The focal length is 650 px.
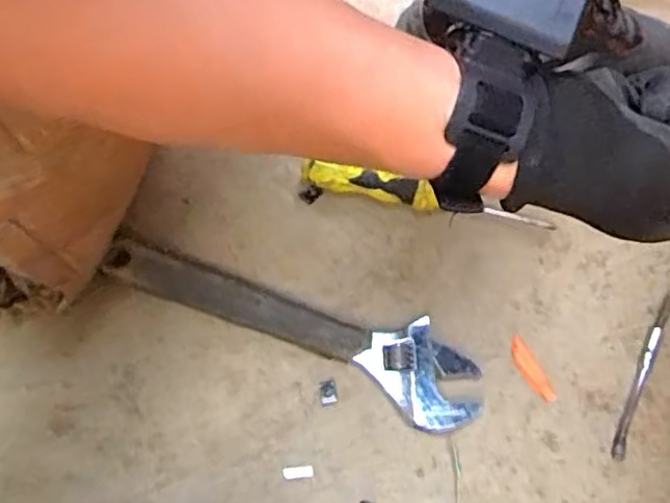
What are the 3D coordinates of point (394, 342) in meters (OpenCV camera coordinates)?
(0.042, 0.065, 0.460)

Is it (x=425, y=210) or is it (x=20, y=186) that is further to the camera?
(x=425, y=210)

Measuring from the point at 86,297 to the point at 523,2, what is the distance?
0.365 meters

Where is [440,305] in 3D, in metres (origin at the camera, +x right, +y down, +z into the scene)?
(0.081, 0.041, 0.490)

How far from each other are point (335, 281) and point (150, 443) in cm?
17.2

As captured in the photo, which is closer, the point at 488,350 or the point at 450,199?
the point at 450,199

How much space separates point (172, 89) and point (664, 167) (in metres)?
0.206

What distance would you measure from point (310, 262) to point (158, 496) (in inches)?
7.64

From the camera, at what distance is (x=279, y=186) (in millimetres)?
532

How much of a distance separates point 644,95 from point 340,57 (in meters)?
0.148

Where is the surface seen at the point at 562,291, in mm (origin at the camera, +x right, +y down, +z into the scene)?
(176, 31, 494)

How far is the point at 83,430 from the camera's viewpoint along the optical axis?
0.454m

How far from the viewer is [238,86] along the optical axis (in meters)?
0.246

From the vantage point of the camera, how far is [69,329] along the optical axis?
0.482 metres

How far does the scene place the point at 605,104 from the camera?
286 millimetres

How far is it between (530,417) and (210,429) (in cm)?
22.4

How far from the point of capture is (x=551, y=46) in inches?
11.21

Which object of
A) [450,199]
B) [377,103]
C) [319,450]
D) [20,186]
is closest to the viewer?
[377,103]

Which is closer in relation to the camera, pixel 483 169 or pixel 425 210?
pixel 483 169

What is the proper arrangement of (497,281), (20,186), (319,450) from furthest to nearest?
1. (497,281)
2. (319,450)
3. (20,186)

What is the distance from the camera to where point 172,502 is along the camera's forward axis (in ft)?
1.412

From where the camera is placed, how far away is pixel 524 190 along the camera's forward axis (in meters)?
0.285

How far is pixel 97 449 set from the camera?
1.471 ft
